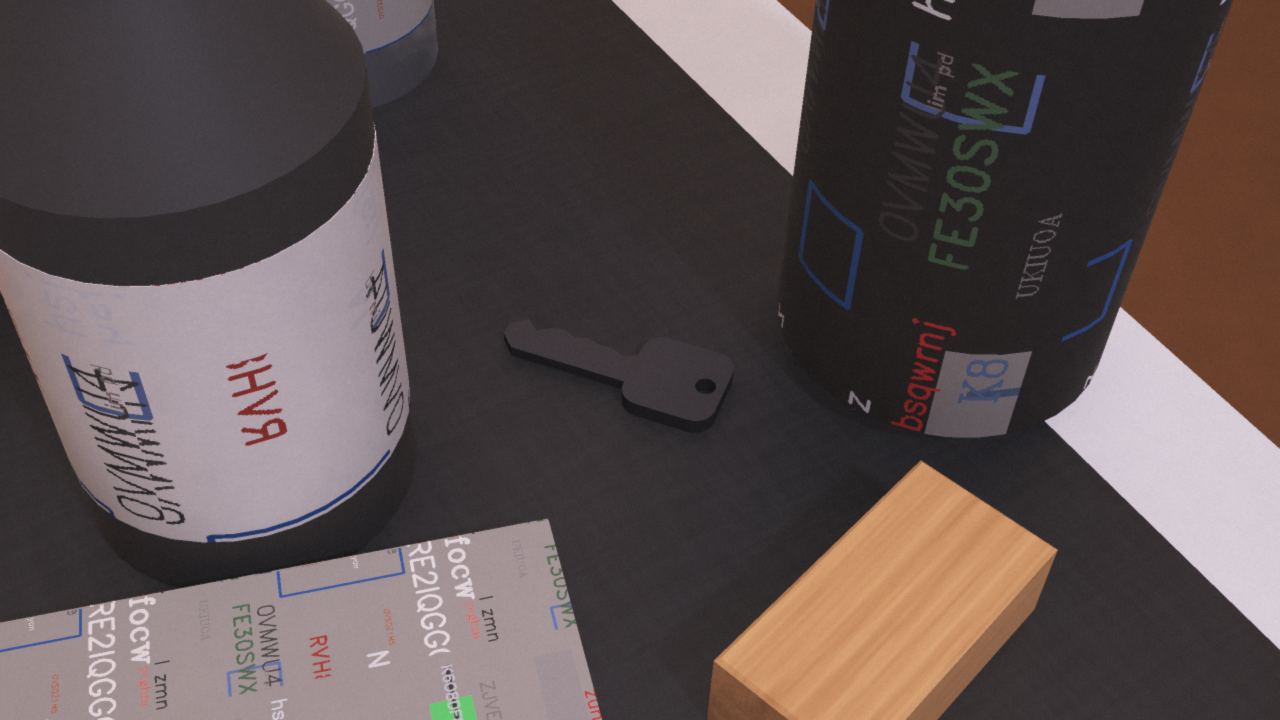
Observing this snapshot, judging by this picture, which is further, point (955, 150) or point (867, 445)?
point (867, 445)

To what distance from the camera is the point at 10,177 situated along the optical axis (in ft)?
0.615

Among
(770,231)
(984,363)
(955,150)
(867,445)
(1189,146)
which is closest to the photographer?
(955,150)

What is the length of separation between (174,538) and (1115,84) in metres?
0.161

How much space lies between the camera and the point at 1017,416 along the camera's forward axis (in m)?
0.265

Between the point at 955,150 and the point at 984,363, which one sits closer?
the point at 955,150

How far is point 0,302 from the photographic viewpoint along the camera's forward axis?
0.293 metres

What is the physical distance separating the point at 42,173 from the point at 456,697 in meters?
0.096

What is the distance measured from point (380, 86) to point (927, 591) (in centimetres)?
17.9

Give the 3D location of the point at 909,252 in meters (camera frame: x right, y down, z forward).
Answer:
(0.044, -0.018, 0.240)

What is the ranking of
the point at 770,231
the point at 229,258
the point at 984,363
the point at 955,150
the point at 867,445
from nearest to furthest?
the point at 229,258, the point at 955,150, the point at 984,363, the point at 867,445, the point at 770,231

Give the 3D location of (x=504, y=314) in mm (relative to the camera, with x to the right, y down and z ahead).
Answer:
(-27, -9, 294)

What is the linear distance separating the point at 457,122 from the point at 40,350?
142mm

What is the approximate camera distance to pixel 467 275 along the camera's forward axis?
11.89 inches

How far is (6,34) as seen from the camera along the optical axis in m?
0.185

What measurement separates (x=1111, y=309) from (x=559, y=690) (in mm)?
118

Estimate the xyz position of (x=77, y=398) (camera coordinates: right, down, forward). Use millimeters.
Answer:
(-83, 6, 216)

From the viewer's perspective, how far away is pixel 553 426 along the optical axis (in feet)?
0.901

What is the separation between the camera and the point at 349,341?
222mm

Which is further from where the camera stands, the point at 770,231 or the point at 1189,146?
the point at 1189,146

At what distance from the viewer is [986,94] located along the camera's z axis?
8.41 inches

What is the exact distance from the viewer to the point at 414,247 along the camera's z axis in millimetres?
307
